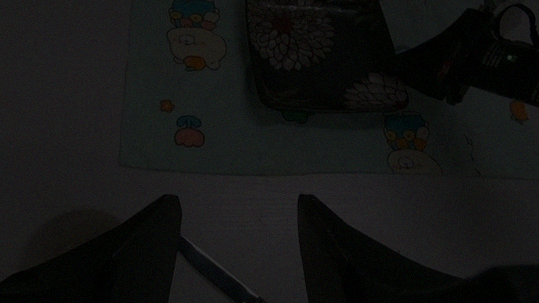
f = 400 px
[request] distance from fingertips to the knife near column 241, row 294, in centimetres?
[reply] 25.3
